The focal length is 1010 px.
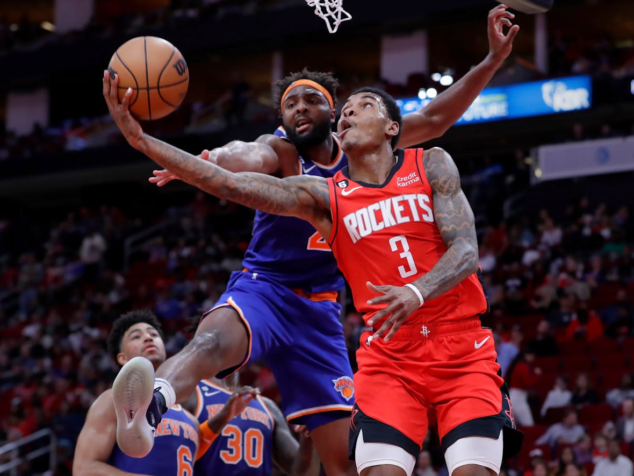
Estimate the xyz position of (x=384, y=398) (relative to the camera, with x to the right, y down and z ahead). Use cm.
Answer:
(31, 75, 470)

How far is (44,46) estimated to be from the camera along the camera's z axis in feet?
95.2

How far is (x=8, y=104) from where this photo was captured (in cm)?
3033

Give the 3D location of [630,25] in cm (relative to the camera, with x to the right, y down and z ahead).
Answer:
(837, -567, 2691)

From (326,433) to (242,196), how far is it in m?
1.88

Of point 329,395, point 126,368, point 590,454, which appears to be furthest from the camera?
point 590,454

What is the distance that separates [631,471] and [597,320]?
391 cm

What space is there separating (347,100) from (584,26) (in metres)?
22.7

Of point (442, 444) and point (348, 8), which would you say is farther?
point (348, 8)

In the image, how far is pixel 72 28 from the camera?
30.5 m

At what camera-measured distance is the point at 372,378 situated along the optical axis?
15.7 feet

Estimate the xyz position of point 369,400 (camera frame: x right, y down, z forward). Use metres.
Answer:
(0.25, 0.76, 4.74)

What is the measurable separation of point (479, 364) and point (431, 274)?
522 mm

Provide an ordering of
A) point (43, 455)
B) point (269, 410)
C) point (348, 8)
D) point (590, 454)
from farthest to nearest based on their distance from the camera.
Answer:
1. point (348, 8)
2. point (43, 455)
3. point (590, 454)
4. point (269, 410)

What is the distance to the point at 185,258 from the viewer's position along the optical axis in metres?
22.1

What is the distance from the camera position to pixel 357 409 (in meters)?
4.79

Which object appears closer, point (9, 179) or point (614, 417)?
point (614, 417)

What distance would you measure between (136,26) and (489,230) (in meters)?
13.5

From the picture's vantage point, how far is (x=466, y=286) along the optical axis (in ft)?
16.1

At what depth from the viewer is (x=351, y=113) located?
205 inches

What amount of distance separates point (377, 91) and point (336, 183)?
571 mm

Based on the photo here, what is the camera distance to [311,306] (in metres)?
6.05

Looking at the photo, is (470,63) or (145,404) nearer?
(145,404)
